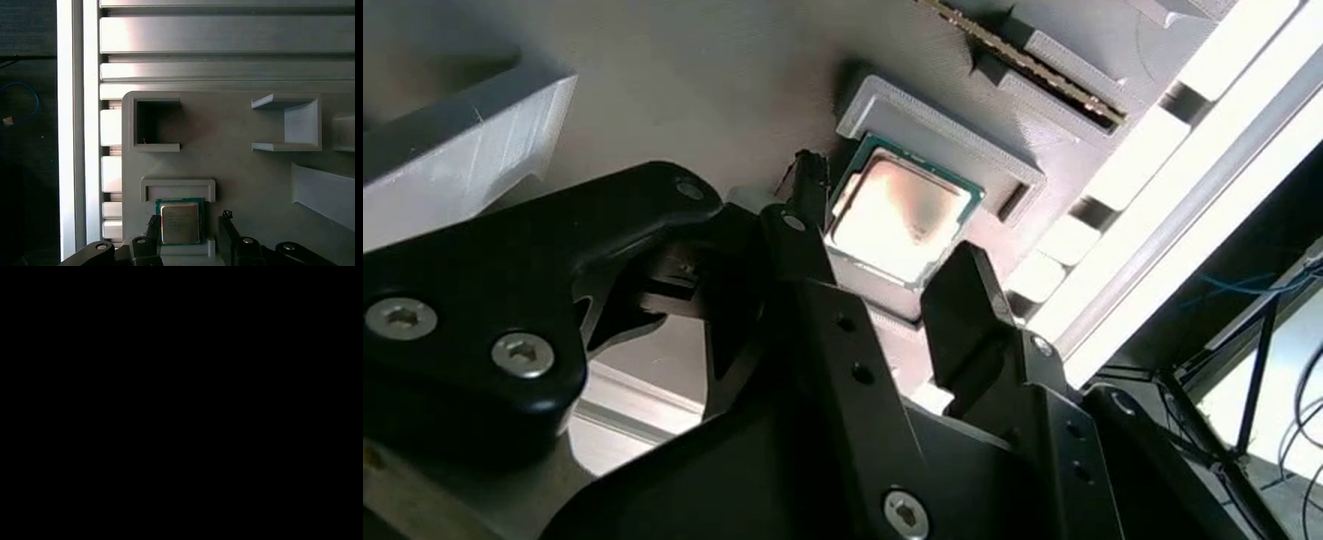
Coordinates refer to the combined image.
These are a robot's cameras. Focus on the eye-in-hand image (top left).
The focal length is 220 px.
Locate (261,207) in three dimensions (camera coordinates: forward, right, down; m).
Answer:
(0.183, 0.071, 0.060)

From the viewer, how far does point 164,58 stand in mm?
191

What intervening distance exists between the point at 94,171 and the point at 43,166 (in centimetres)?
102.3

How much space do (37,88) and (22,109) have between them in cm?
11.9

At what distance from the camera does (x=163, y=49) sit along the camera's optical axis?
0.618ft

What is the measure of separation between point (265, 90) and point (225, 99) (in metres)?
0.038

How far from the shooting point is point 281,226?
0.183m

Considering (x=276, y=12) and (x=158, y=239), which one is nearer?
(x=158, y=239)

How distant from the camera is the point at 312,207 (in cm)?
15.9

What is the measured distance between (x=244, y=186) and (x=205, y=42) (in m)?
0.127

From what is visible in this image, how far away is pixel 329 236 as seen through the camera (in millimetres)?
183

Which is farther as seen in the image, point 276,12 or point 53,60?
point 53,60

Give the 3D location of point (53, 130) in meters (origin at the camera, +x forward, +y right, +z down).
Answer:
(1.039, -0.589, -0.026)

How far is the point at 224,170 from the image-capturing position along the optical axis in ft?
0.598

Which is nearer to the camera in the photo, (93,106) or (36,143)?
(93,106)

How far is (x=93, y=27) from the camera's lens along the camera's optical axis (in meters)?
0.189

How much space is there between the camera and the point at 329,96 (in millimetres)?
183
